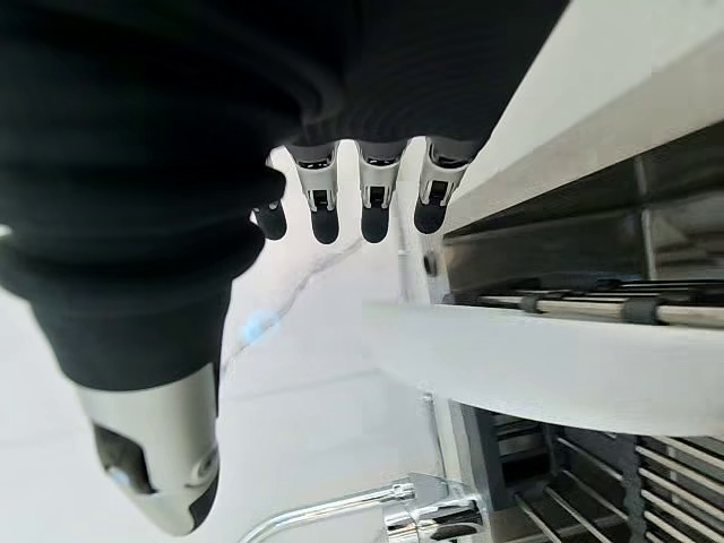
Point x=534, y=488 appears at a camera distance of 33.5 cm.
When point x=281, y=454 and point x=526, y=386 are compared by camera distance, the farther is point x=281, y=454.
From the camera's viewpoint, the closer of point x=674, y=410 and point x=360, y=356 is point x=674, y=410.
